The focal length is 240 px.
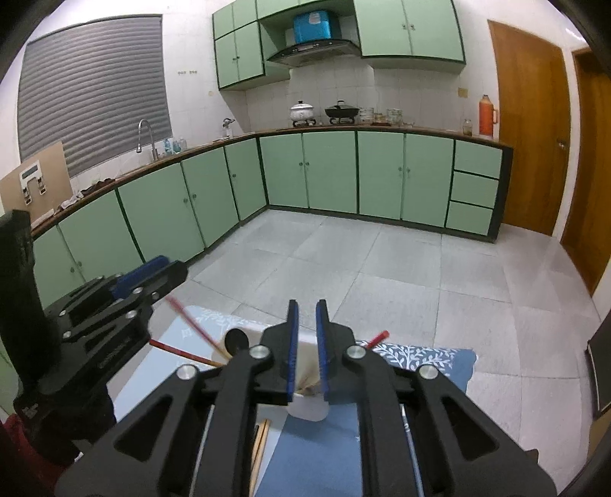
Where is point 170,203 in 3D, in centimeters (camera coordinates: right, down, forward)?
(-89.7, -30.4, 134.0)

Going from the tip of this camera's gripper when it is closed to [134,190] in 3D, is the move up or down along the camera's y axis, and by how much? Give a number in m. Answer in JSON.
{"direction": "up", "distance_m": 0.398}

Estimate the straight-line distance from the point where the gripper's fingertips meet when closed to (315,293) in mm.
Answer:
1145

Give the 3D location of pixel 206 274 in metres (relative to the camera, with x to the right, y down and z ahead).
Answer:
(-0.677, 0.165, 1.495)

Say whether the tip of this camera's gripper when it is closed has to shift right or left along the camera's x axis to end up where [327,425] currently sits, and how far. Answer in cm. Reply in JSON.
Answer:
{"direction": "right", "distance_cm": 3.0}

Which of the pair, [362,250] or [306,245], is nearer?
[362,250]

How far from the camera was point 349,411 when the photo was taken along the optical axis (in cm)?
28.1

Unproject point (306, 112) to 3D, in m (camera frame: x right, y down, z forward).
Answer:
(0.008, -1.232, 1.852)

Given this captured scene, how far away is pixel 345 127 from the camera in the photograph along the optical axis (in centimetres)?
157.3

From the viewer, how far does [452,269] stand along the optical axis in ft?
4.16

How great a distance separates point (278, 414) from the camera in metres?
0.29

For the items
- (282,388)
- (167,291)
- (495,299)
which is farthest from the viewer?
(495,299)

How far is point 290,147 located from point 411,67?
4.358ft

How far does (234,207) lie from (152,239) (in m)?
0.79

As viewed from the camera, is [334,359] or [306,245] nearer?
[334,359]

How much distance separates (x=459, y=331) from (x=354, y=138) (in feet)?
4.78

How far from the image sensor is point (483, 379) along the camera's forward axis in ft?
2.14

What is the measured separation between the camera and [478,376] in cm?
67.3

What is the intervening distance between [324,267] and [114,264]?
1.33 m

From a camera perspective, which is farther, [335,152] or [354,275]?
[335,152]

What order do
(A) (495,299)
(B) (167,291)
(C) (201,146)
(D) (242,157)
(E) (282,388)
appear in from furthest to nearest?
(D) (242,157)
(C) (201,146)
(A) (495,299)
(B) (167,291)
(E) (282,388)

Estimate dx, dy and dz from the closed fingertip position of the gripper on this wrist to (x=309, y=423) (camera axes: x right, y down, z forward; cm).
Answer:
(0.4, 21.4, 14.1)

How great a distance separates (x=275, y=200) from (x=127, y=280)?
219.7cm

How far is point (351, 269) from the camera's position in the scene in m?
1.40

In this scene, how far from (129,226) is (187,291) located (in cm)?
56.5

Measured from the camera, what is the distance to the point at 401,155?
148.8 cm

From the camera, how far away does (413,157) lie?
1.45 m
